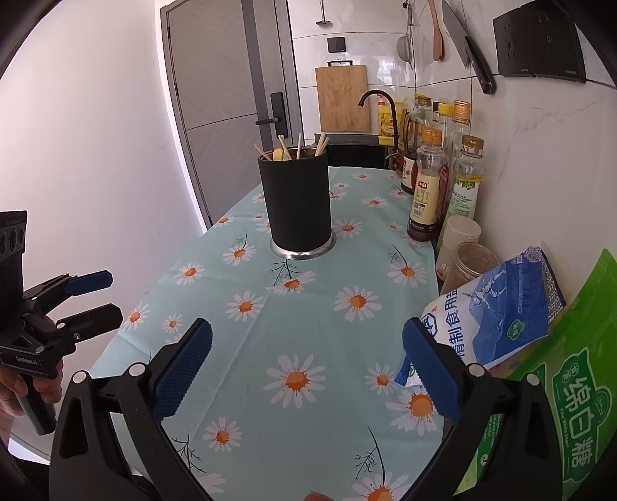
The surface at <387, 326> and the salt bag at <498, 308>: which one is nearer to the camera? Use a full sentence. In this photo, of the surface at <387, 326> and the salt bag at <498, 308>, the one closer to the camera is the salt bag at <498, 308>.
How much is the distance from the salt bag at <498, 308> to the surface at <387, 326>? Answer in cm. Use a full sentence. In the real scene, the salt bag at <498, 308> and the surface at <387, 326> are separated by 14.4 centimetres, point to point.
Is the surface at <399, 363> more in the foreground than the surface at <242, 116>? yes
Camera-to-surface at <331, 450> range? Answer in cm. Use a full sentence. Measured from the camera, the surface at <331, 450> is 16.5 centimetres away.
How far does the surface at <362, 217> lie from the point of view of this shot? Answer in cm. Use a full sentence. From where the picture was taken, the surface at <362, 217> is about 48.5 centimetres away.
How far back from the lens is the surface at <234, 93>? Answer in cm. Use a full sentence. The camera is separated from the surface at <234, 93> by 113.4 centimetres.
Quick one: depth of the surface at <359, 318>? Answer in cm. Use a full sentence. The distance from the camera to the surface at <359, 318> is 28.9 centimetres.
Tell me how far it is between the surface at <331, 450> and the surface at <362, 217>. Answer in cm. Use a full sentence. The direct distance between the surface at <331, 450> and the surface at <362, 217> works out to 42.5 centimetres.
